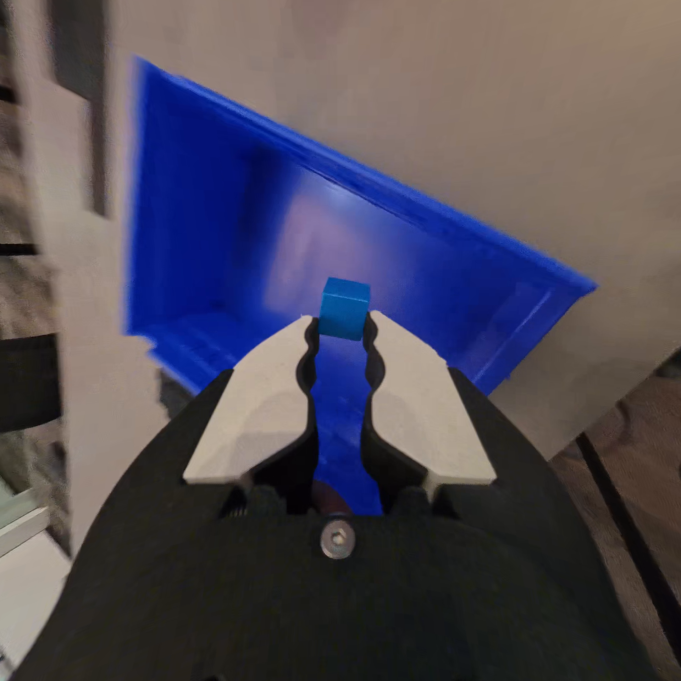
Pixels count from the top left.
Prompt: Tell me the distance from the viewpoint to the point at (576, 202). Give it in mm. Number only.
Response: 187

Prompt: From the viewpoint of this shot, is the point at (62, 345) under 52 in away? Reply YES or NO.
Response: YES

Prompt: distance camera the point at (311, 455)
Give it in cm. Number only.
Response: 7.5

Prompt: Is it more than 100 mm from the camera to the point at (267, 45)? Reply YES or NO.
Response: YES

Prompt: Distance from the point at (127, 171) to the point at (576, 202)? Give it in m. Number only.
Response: 0.459

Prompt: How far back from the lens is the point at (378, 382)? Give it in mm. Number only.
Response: 92

